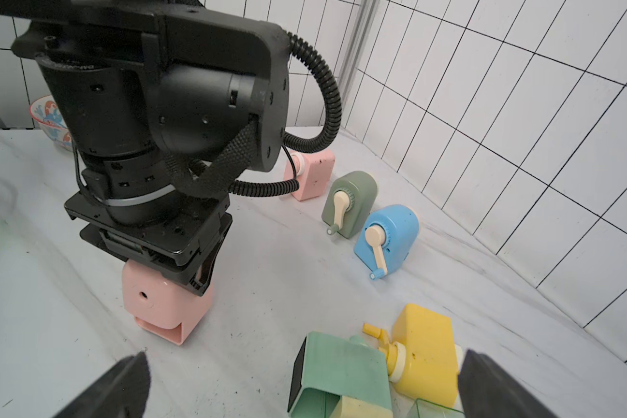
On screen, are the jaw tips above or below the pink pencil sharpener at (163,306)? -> The jaw tips appear below the pink pencil sharpener at (163,306) in the picture.
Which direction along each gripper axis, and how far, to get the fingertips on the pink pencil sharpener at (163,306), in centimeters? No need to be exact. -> The hand-frame displacement from the fingertips to the pink pencil sharpener at (163,306) is 11cm left, 11cm down and 13cm forward.
